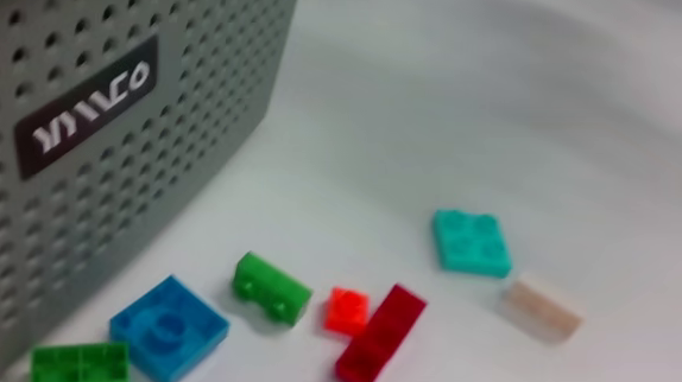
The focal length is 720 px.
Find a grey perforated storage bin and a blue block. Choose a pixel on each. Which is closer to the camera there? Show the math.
Grey perforated storage bin: pixel (102, 55), depth: about 20.3 cm
Blue block: pixel (171, 330), depth: about 27.3 cm
Compare the depths: 20.3 < 27.3
Answer: grey perforated storage bin
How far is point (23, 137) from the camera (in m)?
0.19
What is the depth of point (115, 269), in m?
0.28
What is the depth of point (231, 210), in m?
0.34
